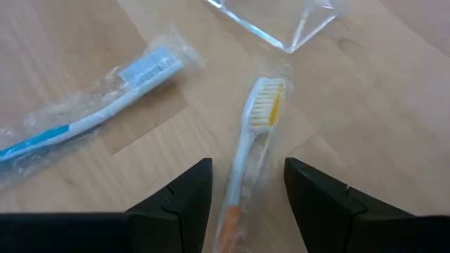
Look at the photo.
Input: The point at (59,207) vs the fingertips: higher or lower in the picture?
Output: Lower.
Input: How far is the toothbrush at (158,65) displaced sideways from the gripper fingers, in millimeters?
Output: Left: 49 millimeters.
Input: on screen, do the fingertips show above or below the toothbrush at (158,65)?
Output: Below.
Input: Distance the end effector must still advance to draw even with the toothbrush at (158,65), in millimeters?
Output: Approximately 36 millimeters.
